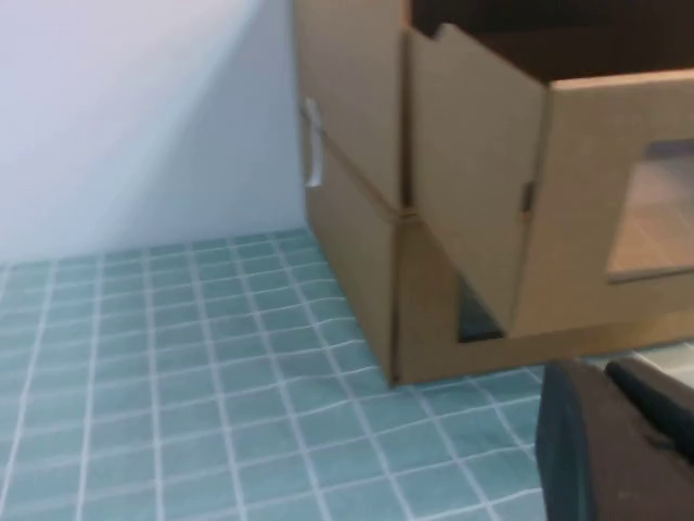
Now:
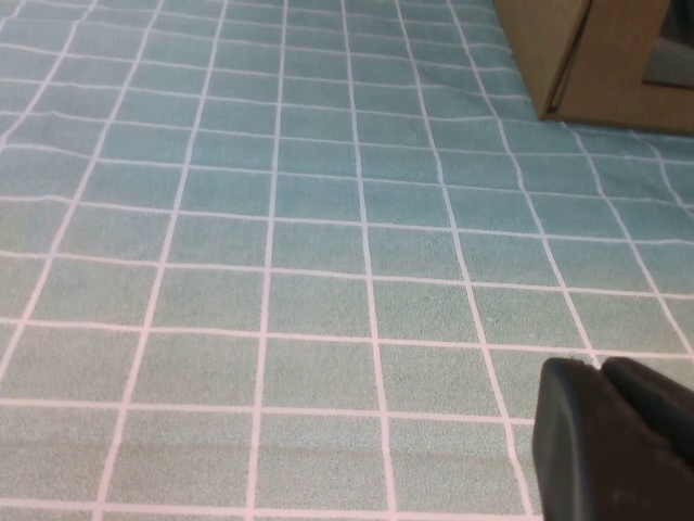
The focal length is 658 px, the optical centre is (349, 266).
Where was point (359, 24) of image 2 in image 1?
[219, 328]
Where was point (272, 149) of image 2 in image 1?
[155, 496]
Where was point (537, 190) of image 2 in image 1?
[400, 470]
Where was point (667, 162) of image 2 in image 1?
[501, 405]
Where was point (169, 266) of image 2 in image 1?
out of view
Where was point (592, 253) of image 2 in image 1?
out of view
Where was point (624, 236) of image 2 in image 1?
[480, 499]
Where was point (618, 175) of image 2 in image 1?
[464, 430]
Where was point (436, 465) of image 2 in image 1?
out of view
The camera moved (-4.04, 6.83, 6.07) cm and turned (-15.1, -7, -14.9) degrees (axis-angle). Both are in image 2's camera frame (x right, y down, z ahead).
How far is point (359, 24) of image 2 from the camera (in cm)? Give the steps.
Same point in image 1: (219, 328)
Lens distortion: small
With the camera's turn undone = (219, 328) rotated by (15.1, 7, 14.9) degrees = (310, 130)
Parallax in y = 130 − 24 = 106 px
Pixels from centre = 130 − 266 = -136 px
Depth = (focal length × move down − pixels from centre × move ahead) ÷ parallax = (658 × 6.83 − (-136) × 6.07) ÷ 106 = (4494.14 − (-825.52)) ÷ 106 = 5319.66 ÷ 106 = 50.2 cm
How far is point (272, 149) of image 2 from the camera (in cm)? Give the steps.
Same point in image 1: (155, 496)
Lens distortion: small
With the camera's turn undone = (155, 496) rotated by (15.1, 7, 14.9) degrees = (219, 269)
Parallax in y = 269 − 149 = 120 px
Pixels from centre = 269 − 266 = 3 px
Depth = (focal length × move down − pixels from centre × move ahead) ÷ parallax = (658 × 6.83 − 3 × 6.07) ÷ 120 = (4494.14 − 18.21) ÷ 120 = 4475.93 ÷ 120 = 37.3 cm
